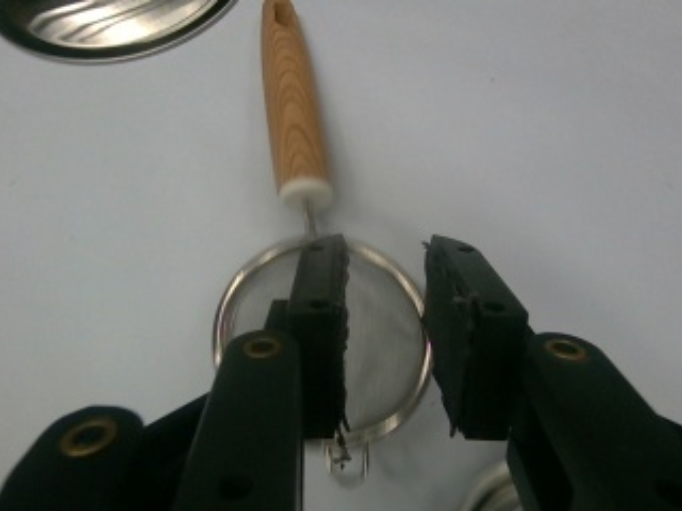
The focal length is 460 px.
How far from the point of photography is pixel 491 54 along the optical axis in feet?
0.746

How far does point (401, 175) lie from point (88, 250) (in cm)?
13.4

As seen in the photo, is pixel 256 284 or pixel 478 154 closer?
pixel 256 284

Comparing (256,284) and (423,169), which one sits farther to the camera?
(423,169)

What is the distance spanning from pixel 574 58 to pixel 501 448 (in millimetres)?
186

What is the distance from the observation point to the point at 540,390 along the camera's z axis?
0.215 ft

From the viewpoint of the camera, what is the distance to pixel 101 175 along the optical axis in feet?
0.661

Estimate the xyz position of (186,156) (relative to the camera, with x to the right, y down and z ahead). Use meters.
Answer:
(-0.069, -0.044, 0.205)

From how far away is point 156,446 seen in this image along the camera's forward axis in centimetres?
6.2

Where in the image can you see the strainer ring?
(256, 279)

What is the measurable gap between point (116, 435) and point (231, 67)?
0.671ft

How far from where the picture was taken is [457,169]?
7.95 inches

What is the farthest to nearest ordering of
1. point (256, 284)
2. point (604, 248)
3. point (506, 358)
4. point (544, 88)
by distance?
point (544, 88), point (604, 248), point (256, 284), point (506, 358)

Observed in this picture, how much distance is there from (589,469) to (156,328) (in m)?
0.158

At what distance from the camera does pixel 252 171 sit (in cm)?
20.2

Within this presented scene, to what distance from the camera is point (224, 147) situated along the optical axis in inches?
8.14

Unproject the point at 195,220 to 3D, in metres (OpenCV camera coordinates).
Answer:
(-0.061, -0.015, 0.193)

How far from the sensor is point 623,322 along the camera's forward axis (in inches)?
6.92
